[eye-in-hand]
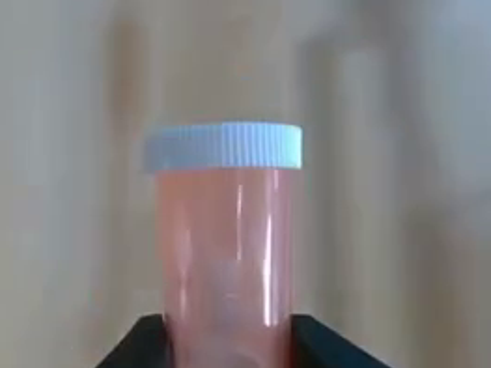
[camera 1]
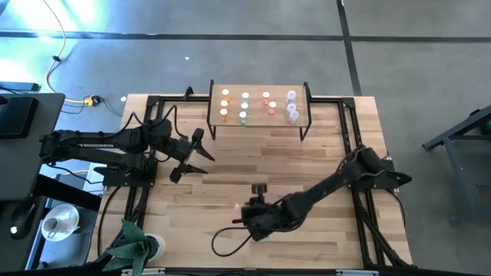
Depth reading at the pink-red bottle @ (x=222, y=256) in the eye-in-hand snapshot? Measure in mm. 95 mm
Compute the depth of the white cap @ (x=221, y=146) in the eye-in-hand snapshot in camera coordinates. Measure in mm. 96 mm
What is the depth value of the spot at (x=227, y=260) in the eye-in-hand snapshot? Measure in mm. 95 mm
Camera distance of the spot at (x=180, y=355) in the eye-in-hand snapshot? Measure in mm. 95 mm
